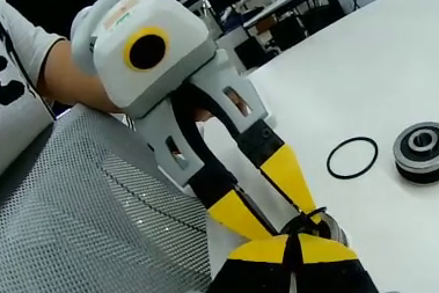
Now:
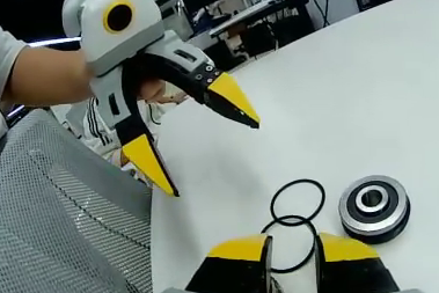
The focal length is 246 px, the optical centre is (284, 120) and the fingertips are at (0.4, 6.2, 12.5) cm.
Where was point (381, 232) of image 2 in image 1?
[432, 169]
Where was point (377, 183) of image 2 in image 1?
[425, 128]
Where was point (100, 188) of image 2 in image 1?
[149, 172]
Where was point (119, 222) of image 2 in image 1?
[171, 204]
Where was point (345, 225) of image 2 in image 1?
[400, 165]
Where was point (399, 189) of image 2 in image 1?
out of view
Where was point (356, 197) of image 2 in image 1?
[408, 141]
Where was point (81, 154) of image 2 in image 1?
[131, 142]
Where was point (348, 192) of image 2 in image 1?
[399, 139]
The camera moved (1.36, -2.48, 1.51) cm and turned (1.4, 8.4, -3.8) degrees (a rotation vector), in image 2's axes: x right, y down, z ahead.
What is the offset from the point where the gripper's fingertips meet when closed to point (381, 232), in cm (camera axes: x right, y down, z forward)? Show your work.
In image 1: (432, 169)
Lens distortion: too large to triangulate
Estimated depth ≈ 11.9 cm
Right of the camera ≈ 5.3 cm
Down from the camera ≈ 6.2 cm
From the fingertips = (right, down, depth) - fingertips = (5.3, 6.2, 11.9) - (0.4, 6.2, 12.5) = (4.9, 0.0, -0.6) cm
Between the fingers? maybe
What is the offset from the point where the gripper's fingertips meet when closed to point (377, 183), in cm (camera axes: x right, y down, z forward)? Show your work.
In image 1: (425, 128)
Lens distortion: significant, but it mostly cancels in the depth
Corrected for the turn = (425, 128) rotated by (-1.4, -8.4, 3.8) degrees = (380, 141)
Parallax in y = 141 - 183 = -42 px
Pixels from centre = 141 - 120 = 21 px
Depth = (focal length × move down - pixels from centre × move ahead) / parallax = (246 × (-2.48) - 21 × 1.51) / (-42) = (-610.08 - 31.71) / (-42) = -641.79 / (-42) = 15.3 cm
Right of the camera ≈ 6.2 cm
Down from the camera ≈ 4.2 cm
From the fingertips = (right, down, depth) - fingertips = (6.2, 4.2, 15.3) - (0.4, 6.2, 12.5) = (5.8, -2.0, 2.8) cm
Between the fingers? no
